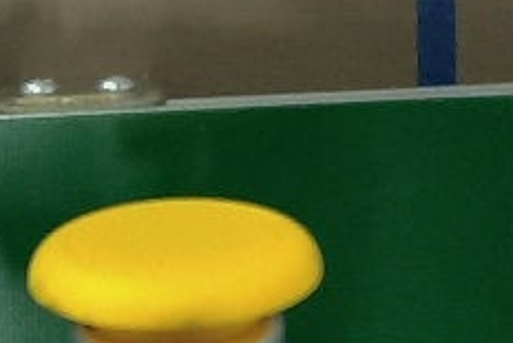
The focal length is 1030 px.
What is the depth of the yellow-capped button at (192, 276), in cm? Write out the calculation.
True size ~ 4.0 cm
Edges: (29, 276), (321, 276)
Apparent size = 321 - 29 = 292 px
Depth = focal length * true size / apparent size = 1030 * 4.0 / 292 = 14.1 cm
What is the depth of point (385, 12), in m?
0.26
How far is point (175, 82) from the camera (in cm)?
26.0
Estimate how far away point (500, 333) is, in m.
0.20
